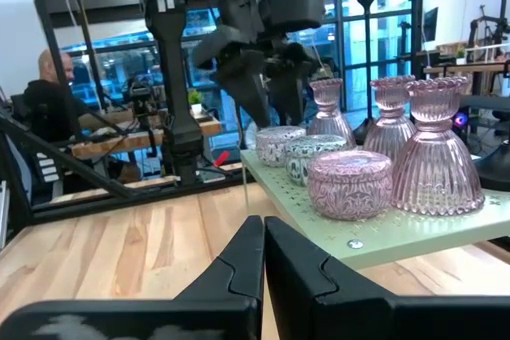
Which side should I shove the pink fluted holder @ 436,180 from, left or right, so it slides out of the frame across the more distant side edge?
right
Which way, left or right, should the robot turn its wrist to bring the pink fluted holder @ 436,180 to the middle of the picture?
right
